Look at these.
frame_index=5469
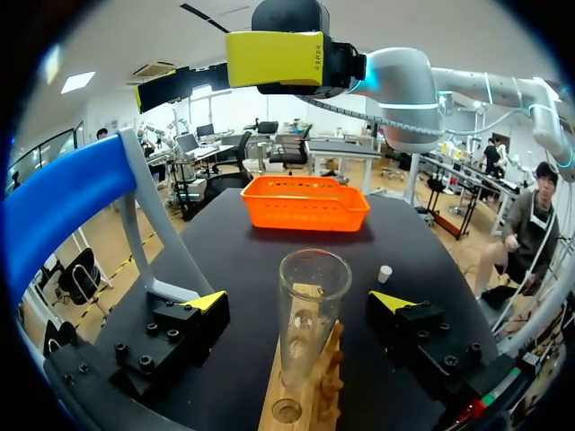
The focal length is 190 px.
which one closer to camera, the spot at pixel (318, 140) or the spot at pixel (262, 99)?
The spot at pixel (318, 140) is closer to the camera.
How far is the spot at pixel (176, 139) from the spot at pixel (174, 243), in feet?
They're about 6.7 ft apart.
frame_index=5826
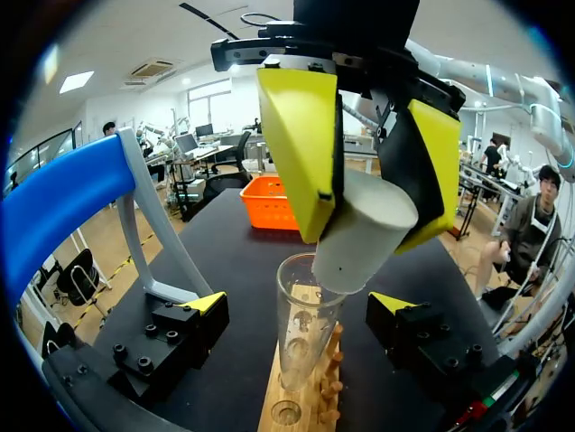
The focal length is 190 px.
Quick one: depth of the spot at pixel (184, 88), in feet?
13.6 ft from the camera.
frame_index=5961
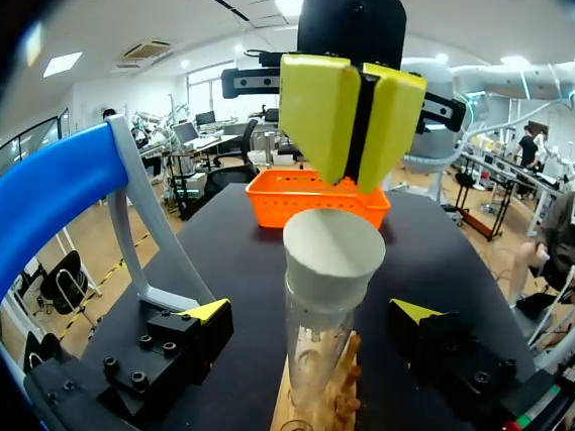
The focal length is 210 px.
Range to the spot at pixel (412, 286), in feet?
About 0.9 ft.
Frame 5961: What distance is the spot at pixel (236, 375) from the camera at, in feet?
0.6 ft, roughly.
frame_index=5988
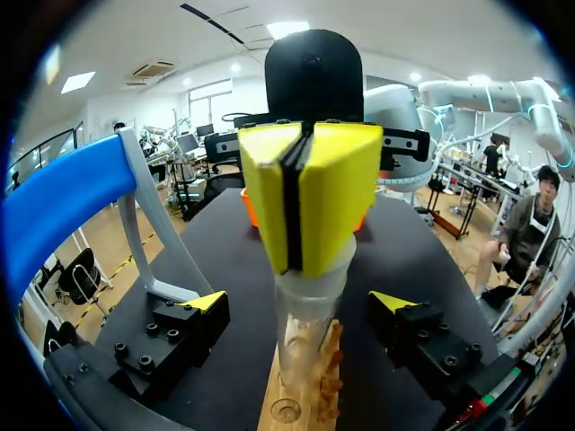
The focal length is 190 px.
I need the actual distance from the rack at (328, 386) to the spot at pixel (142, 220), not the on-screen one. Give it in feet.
About 9.5 ft, straight-line.
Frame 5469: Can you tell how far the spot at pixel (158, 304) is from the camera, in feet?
It's roughly 0.8 ft from the lens.
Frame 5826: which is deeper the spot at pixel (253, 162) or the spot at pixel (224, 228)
The farther one is the spot at pixel (253, 162).
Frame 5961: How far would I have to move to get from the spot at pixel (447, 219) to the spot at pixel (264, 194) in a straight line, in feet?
The distance is about 1.6 ft.
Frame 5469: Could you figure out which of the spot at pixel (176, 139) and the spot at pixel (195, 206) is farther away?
The spot at pixel (195, 206), it's more distant.
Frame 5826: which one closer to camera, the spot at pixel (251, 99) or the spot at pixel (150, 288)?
The spot at pixel (150, 288) is nearer.
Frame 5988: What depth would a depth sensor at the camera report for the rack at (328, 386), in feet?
Looks like 0.5 ft.
